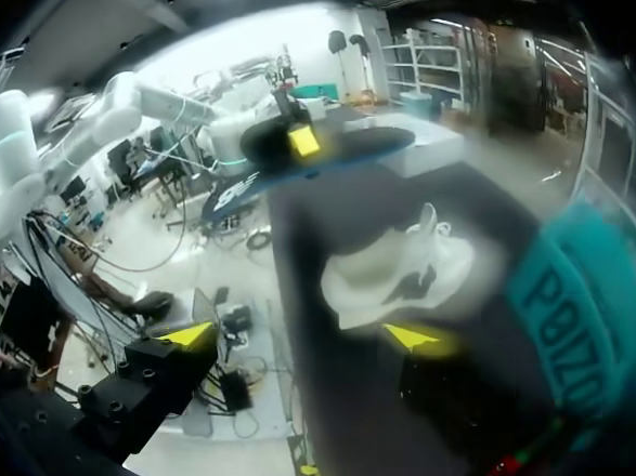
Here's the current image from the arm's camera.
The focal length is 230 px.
(1) need distance the surface at (116, 194) to the surface at (209, 208)
Measure in feet. Answer in a sentence.
Solution: In the real scene, the surface at (116, 194) and the surface at (209, 208) are separated by 19.5 feet, point to point.
(2) closer one? the surface at (225, 220) / the surface at (491, 226)
Answer in a sentence.
Solution: Measured from the camera, the closer of the surface at (225, 220) and the surface at (491, 226) is the surface at (491, 226).
(3) What's the camera's distance to the surface at (209, 208), in feet? Answer in a sentence.
Solution: In this image, the depth of the surface at (209, 208) is roughly 0.8 feet.
